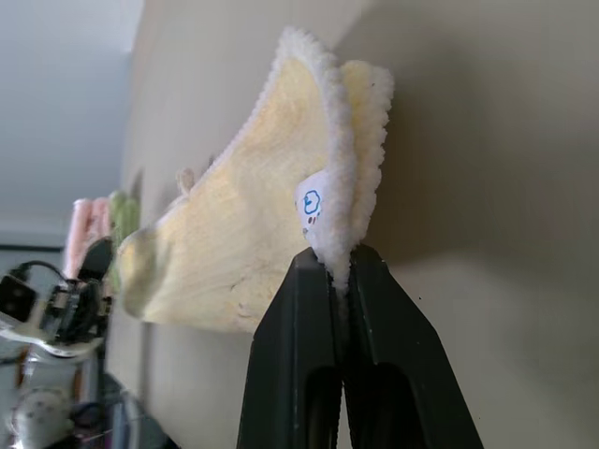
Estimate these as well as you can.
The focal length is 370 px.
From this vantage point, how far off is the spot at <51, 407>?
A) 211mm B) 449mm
B
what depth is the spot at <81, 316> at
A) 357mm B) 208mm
A
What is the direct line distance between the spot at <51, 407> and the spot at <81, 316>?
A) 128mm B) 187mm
B
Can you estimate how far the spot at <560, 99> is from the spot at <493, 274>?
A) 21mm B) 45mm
B
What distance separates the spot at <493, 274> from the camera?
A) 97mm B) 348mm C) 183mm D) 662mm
A
